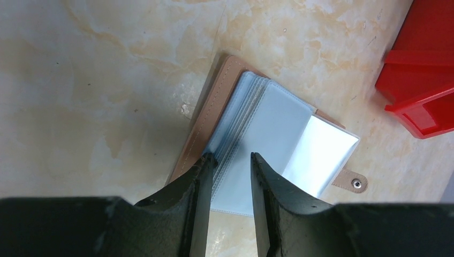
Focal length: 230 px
<question>How far away from the fingertips is the brown cover @ (x=234, y=67)?
[1] 5 inches
[2] 2 inches
[3] 8 inches
[4] 4 inches</question>
<answer>[2]</answer>
